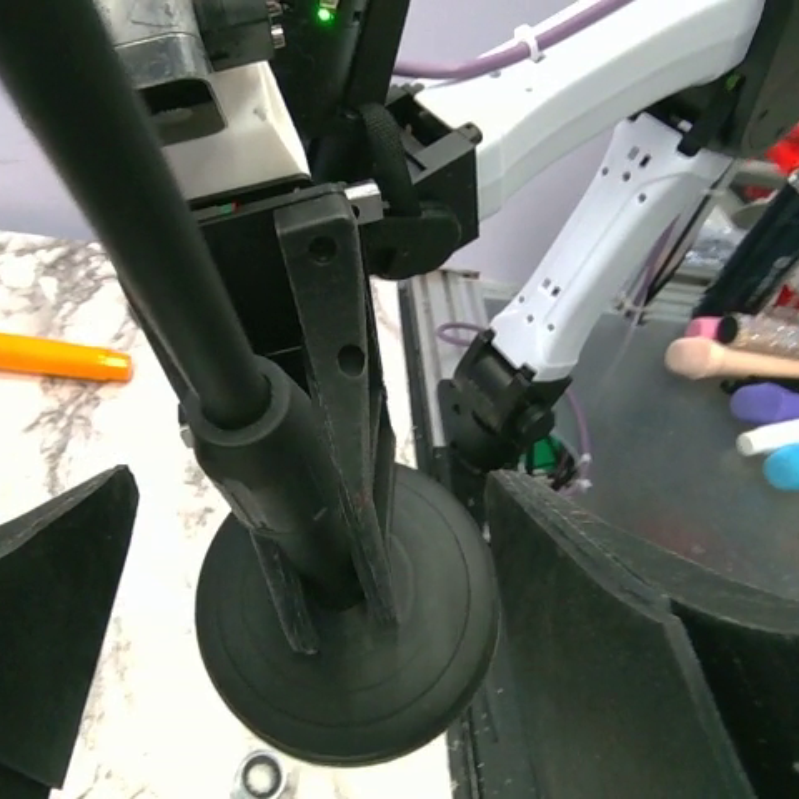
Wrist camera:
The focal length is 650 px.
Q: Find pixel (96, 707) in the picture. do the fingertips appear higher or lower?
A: Higher
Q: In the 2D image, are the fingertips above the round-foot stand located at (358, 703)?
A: Yes
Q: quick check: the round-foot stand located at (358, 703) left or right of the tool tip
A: Right
